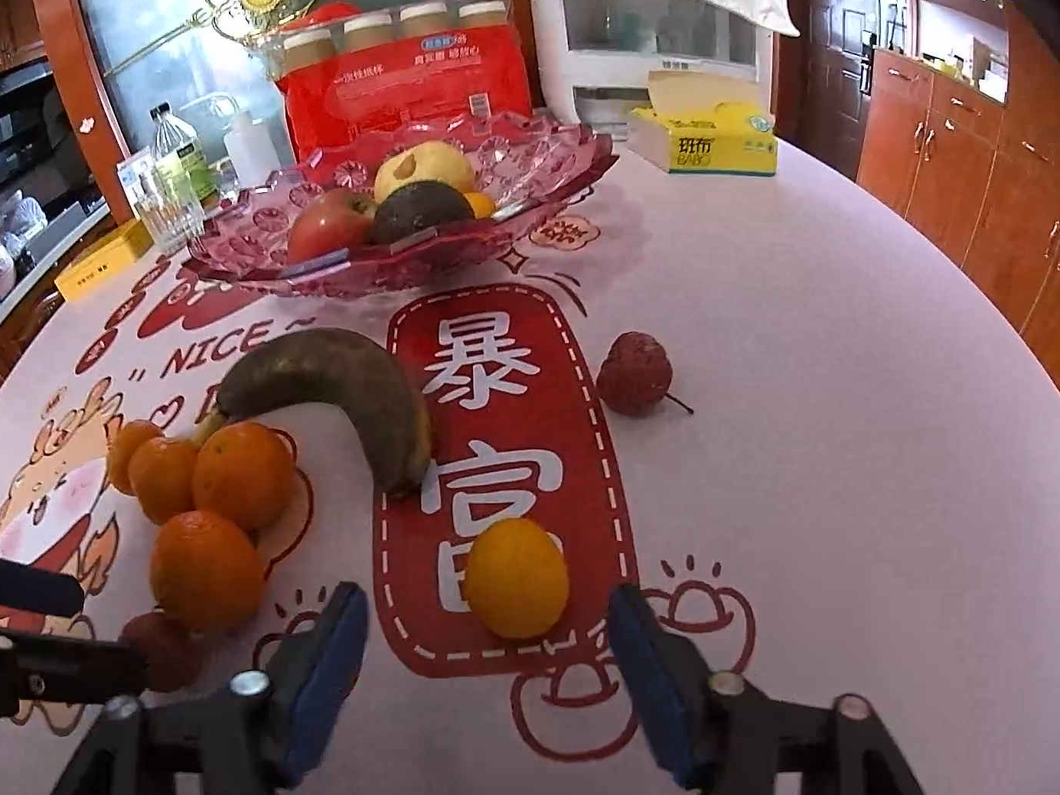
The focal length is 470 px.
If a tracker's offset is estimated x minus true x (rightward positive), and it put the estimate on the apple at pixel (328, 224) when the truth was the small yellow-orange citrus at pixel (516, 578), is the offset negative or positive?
Negative.
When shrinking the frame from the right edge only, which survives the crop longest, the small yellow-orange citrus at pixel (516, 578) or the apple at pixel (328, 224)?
The apple.
